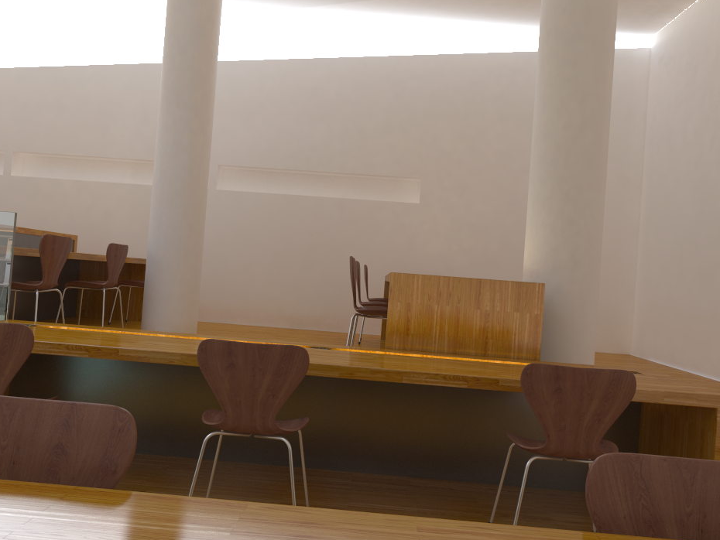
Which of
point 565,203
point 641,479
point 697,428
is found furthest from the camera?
point 565,203

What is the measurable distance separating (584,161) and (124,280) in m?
4.55

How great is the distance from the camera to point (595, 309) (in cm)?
388

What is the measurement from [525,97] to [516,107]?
0.46 feet

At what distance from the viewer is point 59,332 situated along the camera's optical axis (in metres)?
3.03

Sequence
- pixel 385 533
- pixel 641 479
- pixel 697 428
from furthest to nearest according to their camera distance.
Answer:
1. pixel 697 428
2. pixel 641 479
3. pixel 385 533

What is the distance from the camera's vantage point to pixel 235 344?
92.2 inches

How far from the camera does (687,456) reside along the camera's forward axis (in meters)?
2.80

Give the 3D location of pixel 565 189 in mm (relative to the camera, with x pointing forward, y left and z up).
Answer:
(3817, -1138, 444)

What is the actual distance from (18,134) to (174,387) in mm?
5090

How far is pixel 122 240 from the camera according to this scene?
7.14m

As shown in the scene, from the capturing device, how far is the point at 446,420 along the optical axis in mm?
3334

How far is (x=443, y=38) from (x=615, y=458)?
6710 millimetres

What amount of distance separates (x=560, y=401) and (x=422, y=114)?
5.14m

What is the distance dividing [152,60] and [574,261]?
5.33 metres

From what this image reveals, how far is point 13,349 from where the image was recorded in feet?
7.81

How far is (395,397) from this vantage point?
132 inches

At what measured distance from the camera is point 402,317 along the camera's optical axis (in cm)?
340

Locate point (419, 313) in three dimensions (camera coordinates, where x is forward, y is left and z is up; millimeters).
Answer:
(3399, -292, -216)

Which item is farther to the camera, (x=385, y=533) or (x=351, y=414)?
(x=351, y=414)

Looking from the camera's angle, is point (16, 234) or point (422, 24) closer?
point (16, 234)

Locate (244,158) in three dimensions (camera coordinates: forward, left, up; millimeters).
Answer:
(7116, 1205, 1156)

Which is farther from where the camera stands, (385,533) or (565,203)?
(565,203)
